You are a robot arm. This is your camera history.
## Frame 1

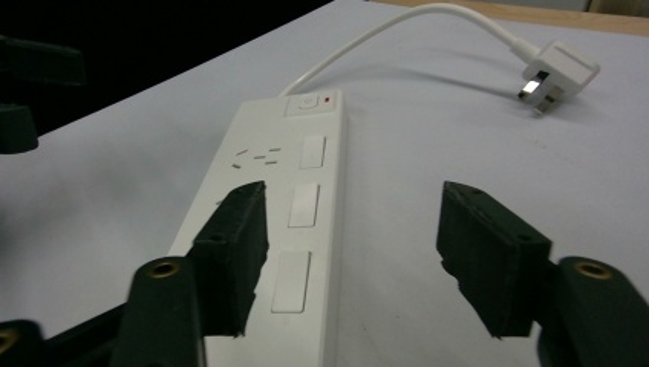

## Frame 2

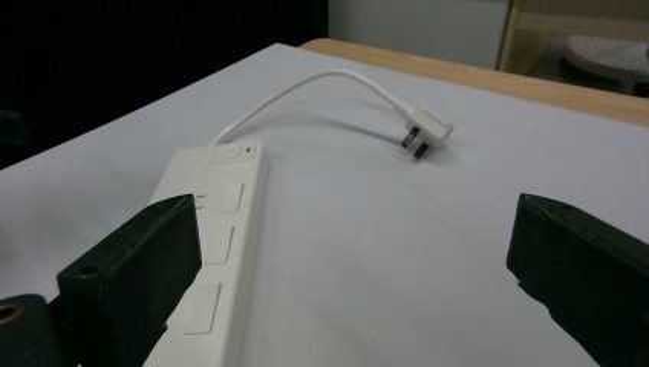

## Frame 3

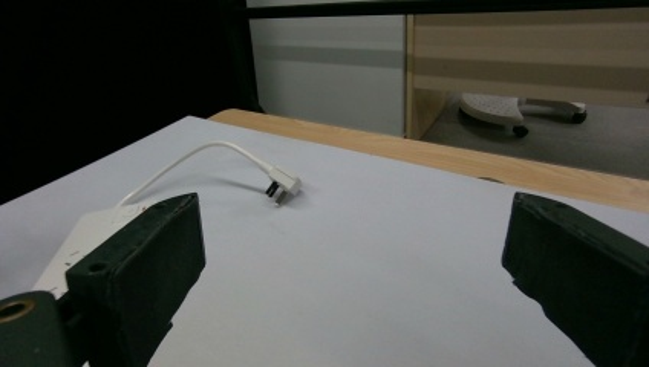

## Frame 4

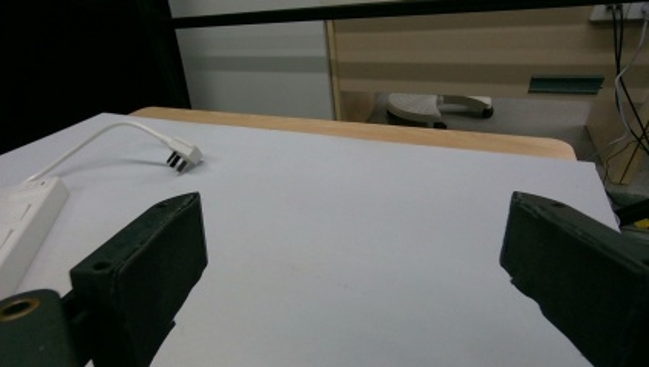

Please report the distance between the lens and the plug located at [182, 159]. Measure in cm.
42.1 centimeters
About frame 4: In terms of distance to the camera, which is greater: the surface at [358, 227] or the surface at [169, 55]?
the surface at [169, 55]
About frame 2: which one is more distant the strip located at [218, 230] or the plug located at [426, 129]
the plug
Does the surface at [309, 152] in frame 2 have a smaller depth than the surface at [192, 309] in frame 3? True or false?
false
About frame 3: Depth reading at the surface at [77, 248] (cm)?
32.3 centimeters
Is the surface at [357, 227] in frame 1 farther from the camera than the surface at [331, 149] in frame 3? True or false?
false
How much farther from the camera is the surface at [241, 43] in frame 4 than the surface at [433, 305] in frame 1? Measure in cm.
140.7 centimeters
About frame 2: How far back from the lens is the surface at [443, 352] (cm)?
17.2 centimeters
